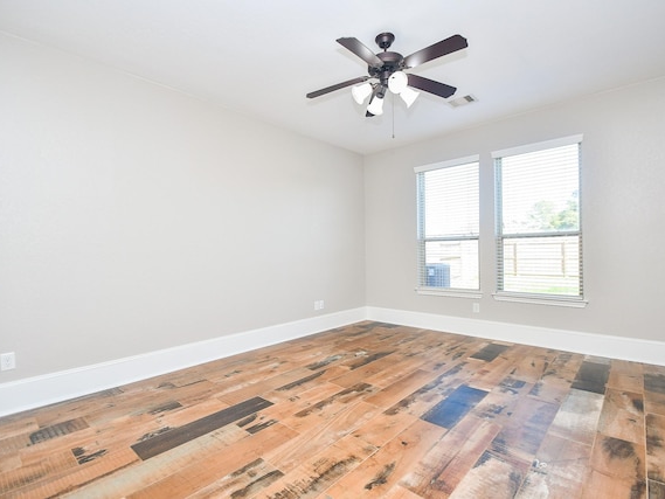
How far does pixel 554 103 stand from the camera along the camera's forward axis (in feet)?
12.9

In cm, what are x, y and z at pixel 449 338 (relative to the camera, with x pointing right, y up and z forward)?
(154, -117, 456)

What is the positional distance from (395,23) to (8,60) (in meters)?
2.91

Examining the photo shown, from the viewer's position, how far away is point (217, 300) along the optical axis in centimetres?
392

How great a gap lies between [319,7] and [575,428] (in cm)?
329

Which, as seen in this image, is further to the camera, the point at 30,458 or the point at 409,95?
the point at 409,95

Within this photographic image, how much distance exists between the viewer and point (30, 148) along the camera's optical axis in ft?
9.12

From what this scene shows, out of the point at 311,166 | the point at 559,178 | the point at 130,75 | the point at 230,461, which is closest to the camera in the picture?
the point at 230,461

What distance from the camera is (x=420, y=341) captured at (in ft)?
14.5

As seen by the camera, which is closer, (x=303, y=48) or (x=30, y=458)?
(x=30, y=458)

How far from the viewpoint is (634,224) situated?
11.7 feet

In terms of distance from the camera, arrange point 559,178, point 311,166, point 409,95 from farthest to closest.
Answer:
point 311,166
point 559,178
point 409,95

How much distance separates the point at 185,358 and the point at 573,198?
457 centimetres

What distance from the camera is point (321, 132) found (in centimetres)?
483

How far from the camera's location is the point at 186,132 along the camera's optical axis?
12.0ft

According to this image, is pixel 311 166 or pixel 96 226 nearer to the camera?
pixel 96 226

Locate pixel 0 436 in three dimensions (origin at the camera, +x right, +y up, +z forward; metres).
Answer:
(-2.17, -1.22, 2.33)

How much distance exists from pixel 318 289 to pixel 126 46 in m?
3.49

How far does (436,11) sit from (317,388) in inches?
119

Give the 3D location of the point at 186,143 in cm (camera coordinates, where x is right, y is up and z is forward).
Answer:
(-152, 111, 367)

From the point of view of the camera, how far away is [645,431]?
2206 millimetres

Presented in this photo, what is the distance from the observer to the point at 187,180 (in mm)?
3678

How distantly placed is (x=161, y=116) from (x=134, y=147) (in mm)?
437
